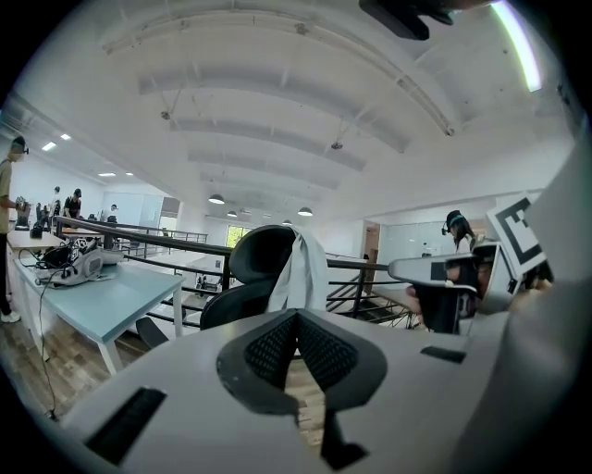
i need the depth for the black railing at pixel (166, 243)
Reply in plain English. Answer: 1.0 m or so.
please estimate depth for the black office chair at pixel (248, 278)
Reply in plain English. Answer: Its depth is about 0.4 m.
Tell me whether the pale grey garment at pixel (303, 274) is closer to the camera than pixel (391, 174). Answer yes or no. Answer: yes
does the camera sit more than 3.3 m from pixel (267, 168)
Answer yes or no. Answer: yes
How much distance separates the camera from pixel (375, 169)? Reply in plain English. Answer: 3.5 m.
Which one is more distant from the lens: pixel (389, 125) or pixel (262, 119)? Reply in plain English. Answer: The more distant is pixel (262, 119).
